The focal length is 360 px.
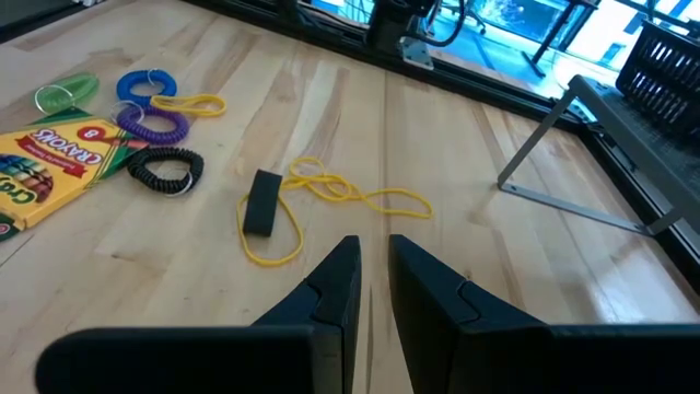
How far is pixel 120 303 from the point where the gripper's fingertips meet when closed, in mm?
165

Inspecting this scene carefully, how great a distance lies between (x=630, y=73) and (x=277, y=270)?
0.327 meters

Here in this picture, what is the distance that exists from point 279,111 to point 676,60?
0.333m

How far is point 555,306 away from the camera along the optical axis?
293 mm

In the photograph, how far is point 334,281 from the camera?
75mm

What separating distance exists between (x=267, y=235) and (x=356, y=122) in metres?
0.202

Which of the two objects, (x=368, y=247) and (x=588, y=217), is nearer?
(x=368, y=247)

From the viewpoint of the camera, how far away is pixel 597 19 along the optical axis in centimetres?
370.3

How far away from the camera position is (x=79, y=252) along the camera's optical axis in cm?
20.7

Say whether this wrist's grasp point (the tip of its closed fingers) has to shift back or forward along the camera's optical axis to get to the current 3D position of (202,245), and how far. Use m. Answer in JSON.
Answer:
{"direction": "forward", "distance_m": 0.126}

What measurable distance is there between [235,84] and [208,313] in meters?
0.266

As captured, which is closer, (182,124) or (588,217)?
(182,124)

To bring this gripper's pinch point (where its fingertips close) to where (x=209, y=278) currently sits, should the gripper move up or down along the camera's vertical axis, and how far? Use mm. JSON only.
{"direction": "down", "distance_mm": 33}

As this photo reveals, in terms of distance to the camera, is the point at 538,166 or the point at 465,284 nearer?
the point at 465,284

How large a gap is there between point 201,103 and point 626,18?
475.1 centimetres

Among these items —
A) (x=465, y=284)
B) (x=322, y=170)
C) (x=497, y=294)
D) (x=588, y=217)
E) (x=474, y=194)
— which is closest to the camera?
(x=465, y=284)

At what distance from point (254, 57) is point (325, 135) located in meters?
0.166

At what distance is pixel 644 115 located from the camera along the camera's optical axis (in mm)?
280

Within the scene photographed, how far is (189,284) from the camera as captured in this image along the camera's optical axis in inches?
8.44

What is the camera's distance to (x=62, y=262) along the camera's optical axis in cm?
20.0

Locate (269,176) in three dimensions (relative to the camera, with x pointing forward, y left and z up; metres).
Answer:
(0.277, 0.061, 0.015)

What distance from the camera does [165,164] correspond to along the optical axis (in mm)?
275

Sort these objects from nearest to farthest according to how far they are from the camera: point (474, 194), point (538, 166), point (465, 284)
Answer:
point (465, 284)
point (474, 194)
point (538, 166)

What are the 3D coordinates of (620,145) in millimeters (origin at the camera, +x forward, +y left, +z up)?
(251, -194, 36)

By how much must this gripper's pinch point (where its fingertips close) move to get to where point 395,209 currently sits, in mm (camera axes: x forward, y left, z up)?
(211, -31, 6)

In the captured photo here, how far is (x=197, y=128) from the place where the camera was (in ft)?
1.040

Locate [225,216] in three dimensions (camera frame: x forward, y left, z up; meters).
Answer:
(0.258, 0.089, -0.015)
